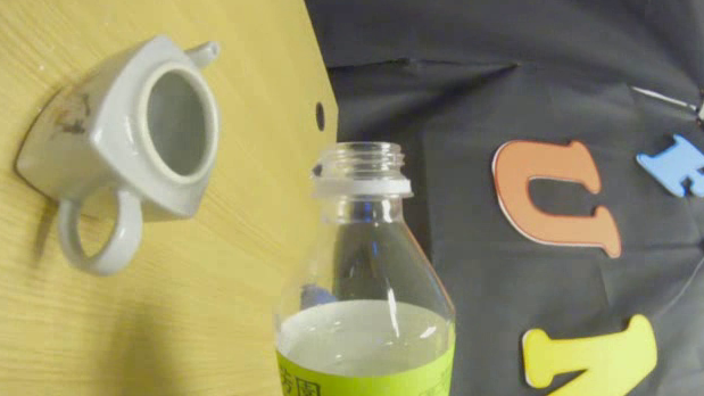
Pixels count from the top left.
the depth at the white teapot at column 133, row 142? 105 millimeters
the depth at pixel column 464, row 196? 669 millimeters
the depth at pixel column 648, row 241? 604 millimeters
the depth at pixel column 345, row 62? 966 millimeters
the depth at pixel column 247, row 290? 344 millimeters
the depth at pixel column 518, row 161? 725 millimeters
